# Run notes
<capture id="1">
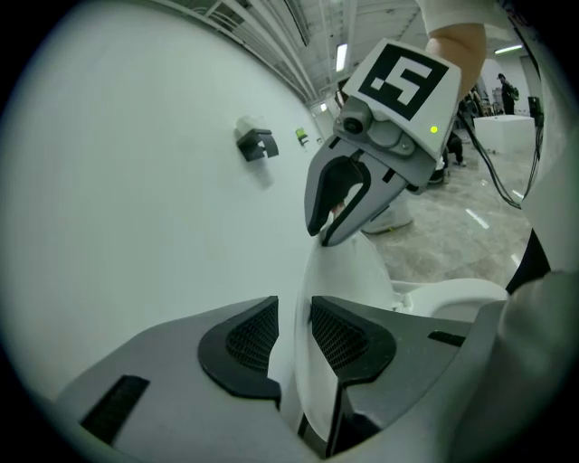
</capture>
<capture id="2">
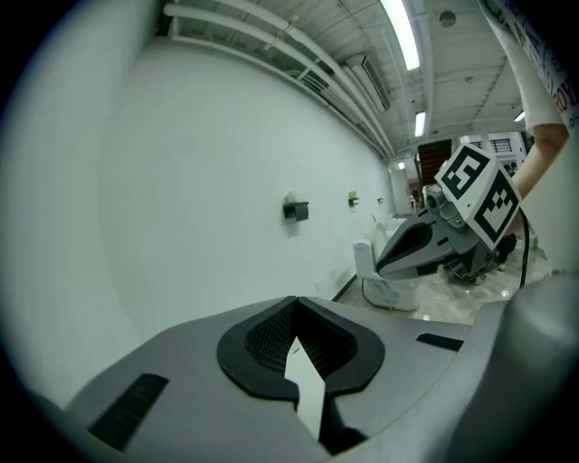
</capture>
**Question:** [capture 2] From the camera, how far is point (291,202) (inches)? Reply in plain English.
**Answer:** It's roughly 37.4 in from the lens.

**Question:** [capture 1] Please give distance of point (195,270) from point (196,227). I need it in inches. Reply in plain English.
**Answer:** 4.3 in

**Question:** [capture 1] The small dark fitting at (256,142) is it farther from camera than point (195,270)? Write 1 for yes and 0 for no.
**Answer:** 1

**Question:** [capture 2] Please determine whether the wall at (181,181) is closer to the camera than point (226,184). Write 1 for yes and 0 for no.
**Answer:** 1

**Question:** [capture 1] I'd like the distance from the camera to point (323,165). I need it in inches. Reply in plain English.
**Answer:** Its depth is about 5.7 in.

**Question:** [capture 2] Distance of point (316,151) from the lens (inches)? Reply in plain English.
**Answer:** Close to 51.3 in.

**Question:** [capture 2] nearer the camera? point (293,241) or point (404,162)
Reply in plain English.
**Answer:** Point (293,241) is nearer the lens.

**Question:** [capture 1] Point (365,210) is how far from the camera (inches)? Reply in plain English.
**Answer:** Point (365,210) sits about 4.6 in away.

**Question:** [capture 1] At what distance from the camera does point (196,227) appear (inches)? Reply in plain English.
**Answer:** Roughly 12.3 in from the viewpoint.

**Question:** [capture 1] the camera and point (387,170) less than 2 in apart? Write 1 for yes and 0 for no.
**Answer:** 0

